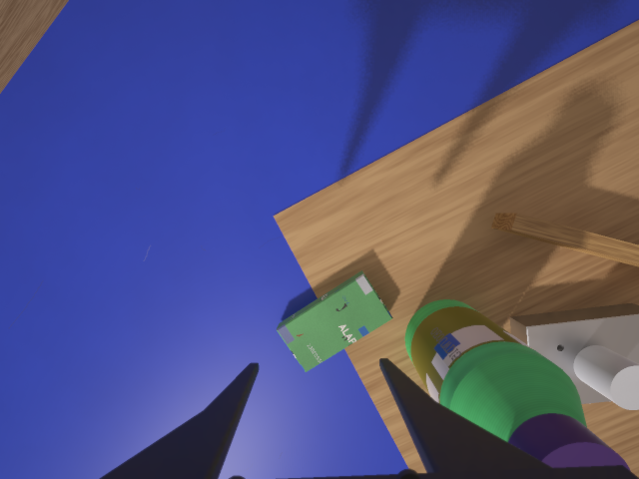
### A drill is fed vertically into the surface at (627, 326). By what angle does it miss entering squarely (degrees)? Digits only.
0

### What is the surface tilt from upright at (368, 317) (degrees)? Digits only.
90

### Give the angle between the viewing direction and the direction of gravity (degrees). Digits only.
6

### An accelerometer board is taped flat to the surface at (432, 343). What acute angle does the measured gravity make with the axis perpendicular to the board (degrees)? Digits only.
90

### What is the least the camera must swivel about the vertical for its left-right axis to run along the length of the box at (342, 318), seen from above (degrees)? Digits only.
34

